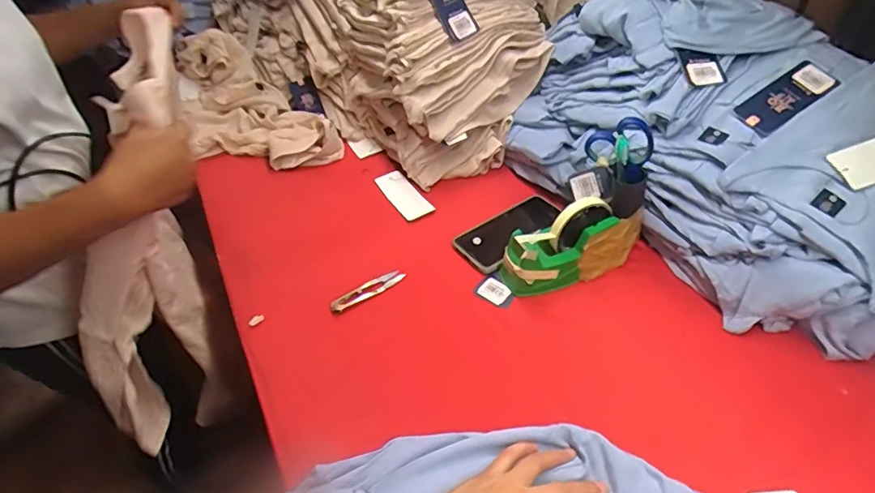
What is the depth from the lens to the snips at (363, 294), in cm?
63.3
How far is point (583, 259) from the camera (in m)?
0.597
